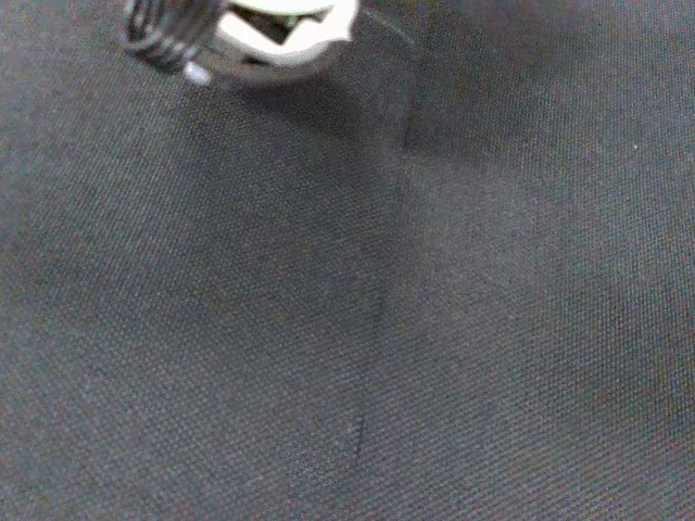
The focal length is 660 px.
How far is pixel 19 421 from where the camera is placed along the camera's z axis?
0.303ft

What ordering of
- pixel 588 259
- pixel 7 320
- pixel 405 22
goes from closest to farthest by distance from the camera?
pixel 7 320, pixel 588 259, pixel 405 22

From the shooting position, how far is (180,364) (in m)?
0.100

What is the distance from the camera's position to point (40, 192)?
0.359 ft

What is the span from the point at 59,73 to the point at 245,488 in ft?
0.266

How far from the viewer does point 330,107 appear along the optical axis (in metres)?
0.128

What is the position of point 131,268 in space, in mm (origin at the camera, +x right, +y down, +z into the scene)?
(-35, 1, 106)

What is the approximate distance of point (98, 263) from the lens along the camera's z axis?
0.105 metres

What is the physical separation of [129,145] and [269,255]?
3.2 centimetres

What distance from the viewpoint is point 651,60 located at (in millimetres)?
150

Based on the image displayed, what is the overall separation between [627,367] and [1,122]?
4.48 inches

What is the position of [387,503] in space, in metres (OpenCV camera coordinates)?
(0.005, 0.035, 0.096)

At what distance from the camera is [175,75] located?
0.411 ft

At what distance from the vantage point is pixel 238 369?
0.101 metres

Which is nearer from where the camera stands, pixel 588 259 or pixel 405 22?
pixel 588 259

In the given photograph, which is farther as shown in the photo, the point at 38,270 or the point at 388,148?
the point at 388,148

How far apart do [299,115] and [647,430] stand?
0.268ft

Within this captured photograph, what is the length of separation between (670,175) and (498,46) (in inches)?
1.76

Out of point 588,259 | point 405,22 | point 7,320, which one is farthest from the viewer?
point 405,22

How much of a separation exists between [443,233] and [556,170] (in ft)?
0.096

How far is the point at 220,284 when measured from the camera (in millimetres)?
107

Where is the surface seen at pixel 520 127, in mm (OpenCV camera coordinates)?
(34, -27, 134)
